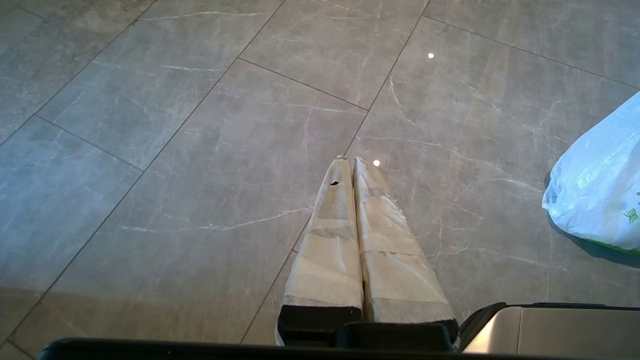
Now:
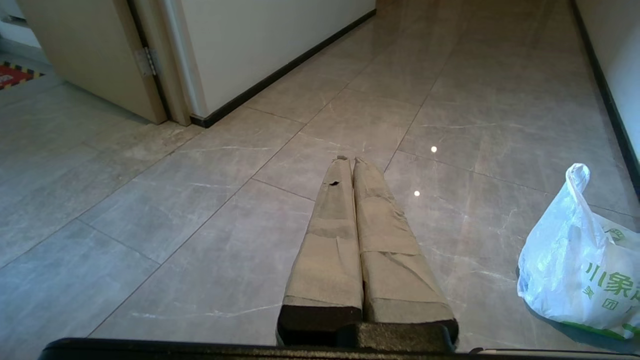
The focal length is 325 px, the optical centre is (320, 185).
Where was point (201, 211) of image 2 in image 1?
[181, 103]
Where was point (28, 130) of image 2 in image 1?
out of view
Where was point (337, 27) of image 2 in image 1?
out of view
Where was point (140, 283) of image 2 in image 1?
[124, 193]
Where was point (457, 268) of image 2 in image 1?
[478, 175]
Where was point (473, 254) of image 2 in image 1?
[499, 158]
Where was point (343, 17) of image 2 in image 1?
out of view
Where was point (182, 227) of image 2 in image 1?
[161, 124]
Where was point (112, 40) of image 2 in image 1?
out of view
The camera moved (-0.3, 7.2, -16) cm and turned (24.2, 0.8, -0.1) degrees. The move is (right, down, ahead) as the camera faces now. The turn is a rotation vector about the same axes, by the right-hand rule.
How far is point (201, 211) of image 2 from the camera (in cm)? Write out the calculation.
In image 1: (181, 103)
Lens distortion: small
With the camera's turn undone = (181, 103) rotated by (-24.2, -0.8, 0.1) degrees = (178, 242)
Parallax in y = 242 − 211 = 31 px
Pixels from centre = 242 − 185 = 57 px
Depth = (focal length × move down − pixels from centre × move ahead) / parallax = (325 × 7.2 − 57 × (-16)) / 31 = (2340 − (-912)) / 31 = 3252 / 31 = 104.9 cm
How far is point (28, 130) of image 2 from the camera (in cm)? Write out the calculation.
In image 1: out of view, so can't triangulate
Depth ≈ 139.2 cm
